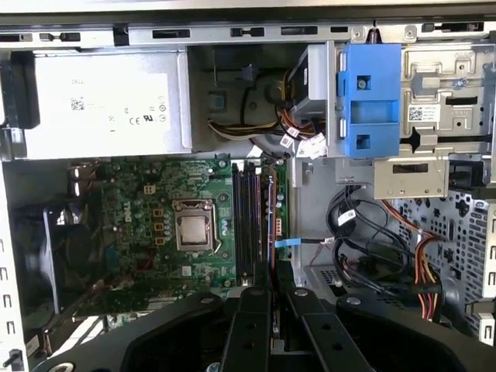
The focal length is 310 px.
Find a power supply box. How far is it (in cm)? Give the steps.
Position in the image: (101, 109)
Edge pixels: (38, 107), (186, 103)
Size in the image = sqrt((186 - 38)**2 + (107 - 103)**2) = 148 px
True size ~ 11.4 cm
Distance from the camera = focal length * true size / size in the image = 310 * 11.4 / 148 = 23.9 cm
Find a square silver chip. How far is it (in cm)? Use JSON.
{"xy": [191, 231], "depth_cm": 38.9}
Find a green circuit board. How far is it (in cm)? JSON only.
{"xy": [139, 241], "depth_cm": 39.5}
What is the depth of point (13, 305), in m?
0.238
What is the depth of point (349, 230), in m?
0.382
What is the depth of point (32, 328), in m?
0.253
